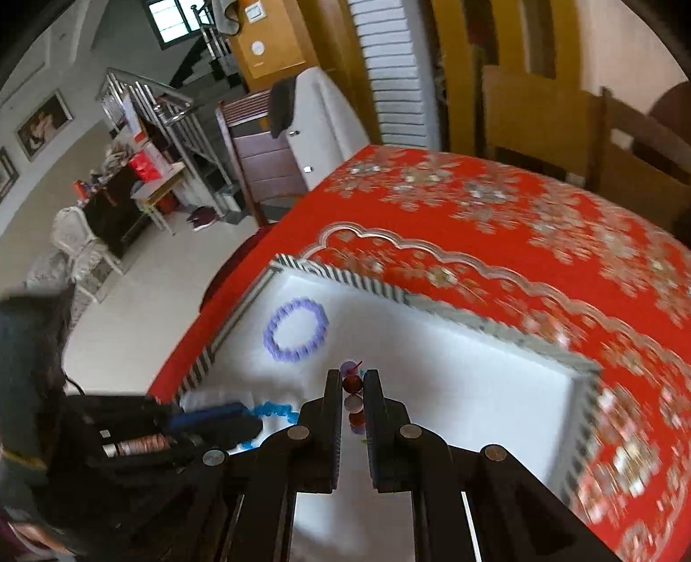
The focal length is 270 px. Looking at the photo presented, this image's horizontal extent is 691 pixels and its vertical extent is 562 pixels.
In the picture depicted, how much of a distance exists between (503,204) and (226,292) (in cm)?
38.7

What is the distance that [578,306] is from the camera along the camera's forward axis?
0.675ft

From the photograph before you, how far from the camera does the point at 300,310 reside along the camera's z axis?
0.278 meters

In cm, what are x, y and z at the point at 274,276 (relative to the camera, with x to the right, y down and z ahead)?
(-7.8, -0.6, 29.5)

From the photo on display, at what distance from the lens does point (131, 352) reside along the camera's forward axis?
1385 millimetres

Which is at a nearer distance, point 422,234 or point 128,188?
point 422,234

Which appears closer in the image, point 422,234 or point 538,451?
point 538,451

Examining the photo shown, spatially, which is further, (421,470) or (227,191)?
(227,191)

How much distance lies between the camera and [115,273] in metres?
2.201

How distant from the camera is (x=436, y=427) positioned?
17.8 cm

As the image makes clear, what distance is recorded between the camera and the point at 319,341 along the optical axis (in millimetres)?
251

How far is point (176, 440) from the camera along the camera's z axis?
109mm

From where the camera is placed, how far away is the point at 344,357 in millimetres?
235

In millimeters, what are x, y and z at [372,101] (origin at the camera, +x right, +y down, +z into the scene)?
(98, -667, 854)

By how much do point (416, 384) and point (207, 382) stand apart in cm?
20.2

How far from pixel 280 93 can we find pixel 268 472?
2.753 ft

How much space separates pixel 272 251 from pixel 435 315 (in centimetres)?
23.5

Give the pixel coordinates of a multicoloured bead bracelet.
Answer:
[353, 400]
